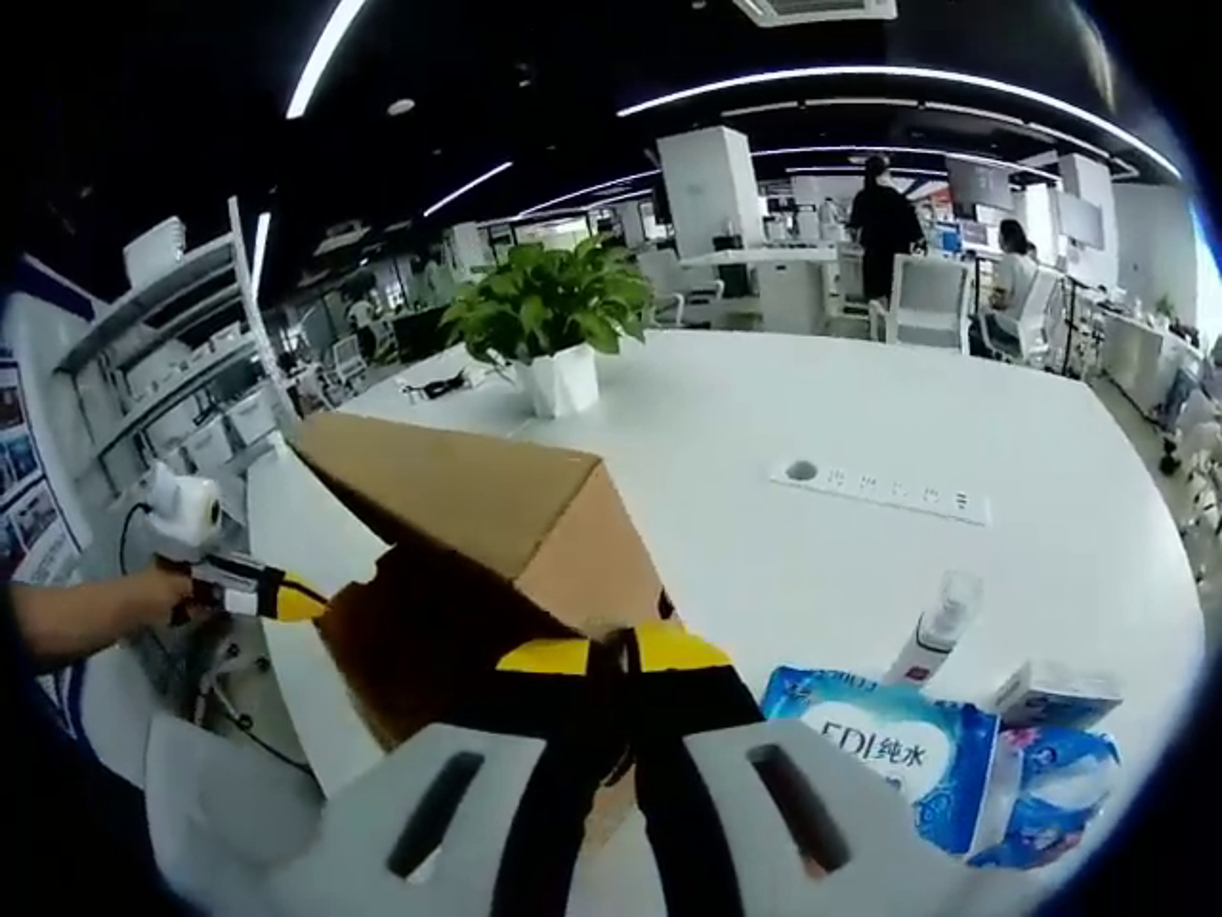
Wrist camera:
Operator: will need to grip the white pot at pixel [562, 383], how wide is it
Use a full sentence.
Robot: To fit around the white pot at pixel [562, 383], the fingers should spread 13.1 centimetres.
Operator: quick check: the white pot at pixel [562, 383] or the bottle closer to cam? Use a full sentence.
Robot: Between the white pot at pixel [562, 383] and the bottle, the one closer to the camera is the bottle.
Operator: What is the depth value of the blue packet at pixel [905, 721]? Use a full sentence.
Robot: The distance from the camera to the blue packet at pixel [905, 721] comes out to 15.6 centimetres.
